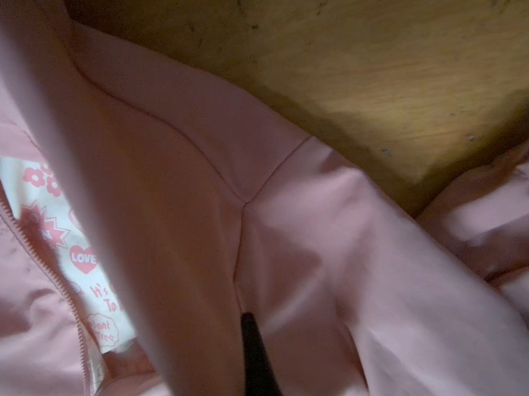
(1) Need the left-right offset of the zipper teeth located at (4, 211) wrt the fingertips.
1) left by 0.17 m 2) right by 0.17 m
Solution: 1) left by 0.17 m
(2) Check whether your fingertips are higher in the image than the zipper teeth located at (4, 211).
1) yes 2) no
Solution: 2) no
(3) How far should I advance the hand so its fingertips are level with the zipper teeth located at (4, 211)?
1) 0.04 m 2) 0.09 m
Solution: 2) 0.09 m
